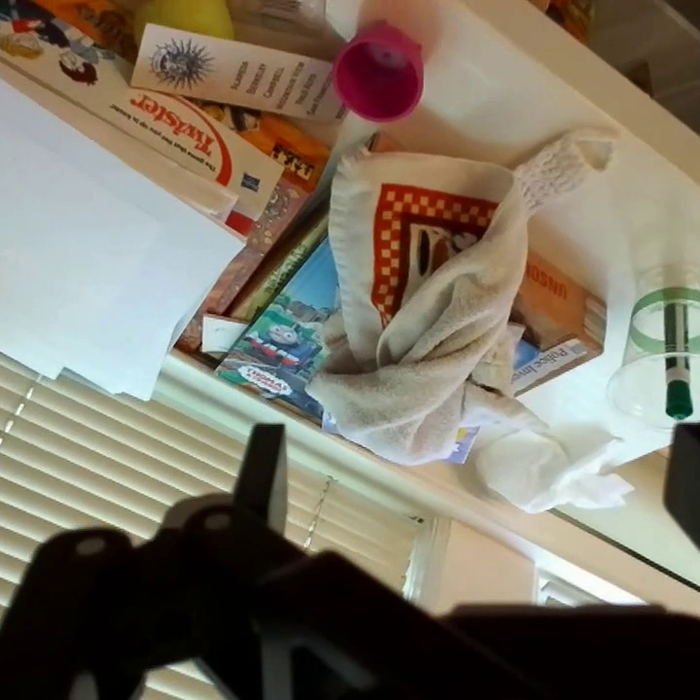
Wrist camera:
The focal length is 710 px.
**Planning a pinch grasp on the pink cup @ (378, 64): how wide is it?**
0.058 m

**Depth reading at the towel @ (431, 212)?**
0.500 m

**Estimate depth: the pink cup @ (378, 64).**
0.461 m

